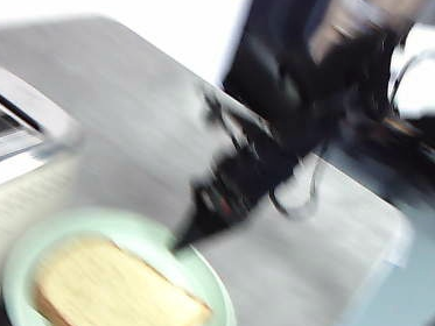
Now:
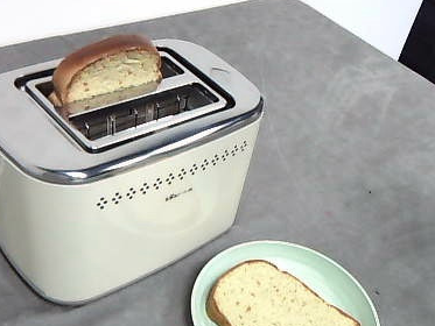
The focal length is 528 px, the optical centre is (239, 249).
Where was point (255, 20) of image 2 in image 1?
[70, 38]
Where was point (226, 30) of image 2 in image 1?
[38, 47]
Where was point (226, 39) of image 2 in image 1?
[39, 56]
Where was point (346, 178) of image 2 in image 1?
[175, 204]
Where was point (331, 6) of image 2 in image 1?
[149, 26]
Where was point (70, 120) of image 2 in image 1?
out of view
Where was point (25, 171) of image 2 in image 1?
out of view
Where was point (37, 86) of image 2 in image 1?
out of view
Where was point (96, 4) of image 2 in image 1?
out of view
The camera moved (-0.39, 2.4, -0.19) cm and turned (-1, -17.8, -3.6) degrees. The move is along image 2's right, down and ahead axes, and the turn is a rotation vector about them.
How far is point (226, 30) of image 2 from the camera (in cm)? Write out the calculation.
In image 1: (38, 47)
Lens distortion: small
With the camera's turn undone = (38, 47) rotated by (1, 17.8, 3.6) degrees = (222, 42)
Shift in y = 42 - 30 = 12 px
Pixels from centre = 42 - 249 = -207 px
Depth = (focal length × move down - pixels from centre × move ahead) / shift = (528 × 2.4 - (-207) × (-0.19)) / 12 = (1267.2 - 39.33) / 12 = 1227.87 / 12 = 102.3 cm
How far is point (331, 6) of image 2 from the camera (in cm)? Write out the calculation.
In image 1: (149, 26)
Lens distortion: small
With the camera's turn undone = (149, 26) rotated by (1, 17.8, 3.6) degrees = (329, 15)
Shift in y = 15 - 6 = 9 px, too small to triangulate
Depth ≈ 138.8 cm
